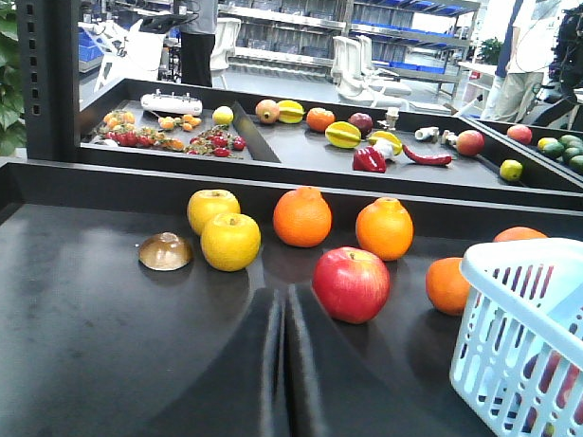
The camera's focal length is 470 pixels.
Distance from camera: which is greater, pixel (x=309, y=126) or pixel (x=72, y=412)? Reply in plain English. Ranking pixel (x=309, y=126) and pixel (x=72, y=412) by depth, the farther comes out as pixel (x=309, y=126).
Can you tell how far pixel (x=360, y=384) is from the camera in cm? Reply in plain English. Pixel (x=360, y=384) appears at a camera distance of 7.7 cm.
If I'm looking through this camera, how far away is pixel (x=447, y=255) in cm? Reply in plain English. From the lens, pixel (x=447, y=255) is about 86.8 cm away.
Depth-wise, pixel (x=86, y=261) or pixel (x=94, y=158): which comes first? Reply in plain English. Between pixel (x=86, y=261) and pixel (x=94, y=158), the one closer to the camera is pixel (x=86, y=261).
Compute the norm of the vector from pixel (x=72, y=412) to pixel (x=309, y=126). I need it in cm. Reply in plain English. The distance from pixel (x=72, y=412) to pixel (x=309, y=126) is 126.9 cm.
